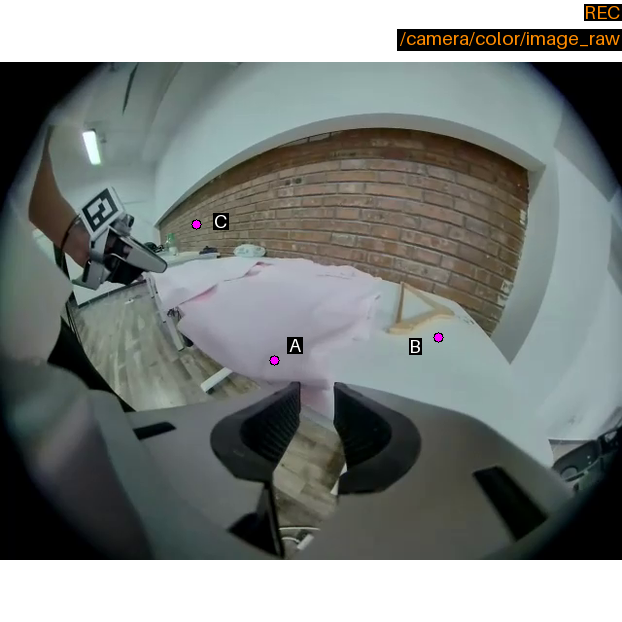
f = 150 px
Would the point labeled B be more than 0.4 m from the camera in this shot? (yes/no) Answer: no
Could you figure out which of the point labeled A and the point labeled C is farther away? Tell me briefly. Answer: Looks like the point labeled C.
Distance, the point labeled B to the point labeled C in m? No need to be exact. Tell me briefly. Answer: About 2.10 m, straight-line.
